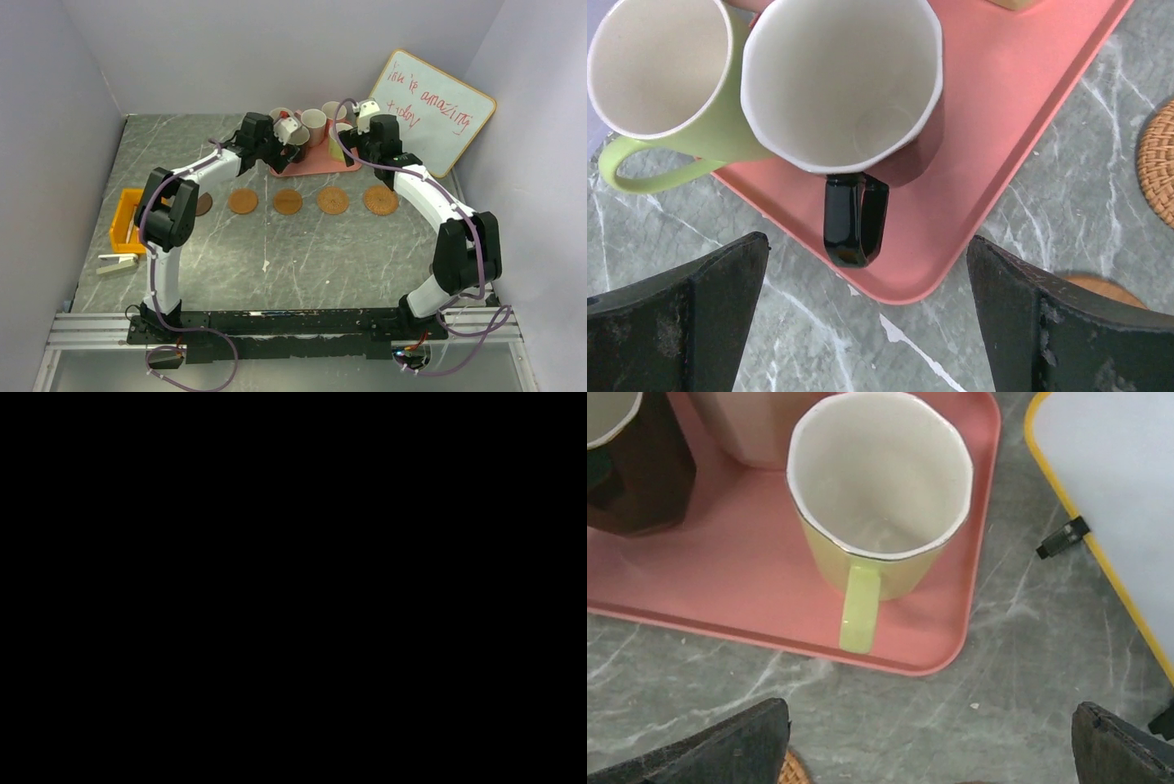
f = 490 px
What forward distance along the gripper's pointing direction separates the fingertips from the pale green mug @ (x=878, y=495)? 7.0in in the pointing direction.
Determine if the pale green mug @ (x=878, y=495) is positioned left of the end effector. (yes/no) yes
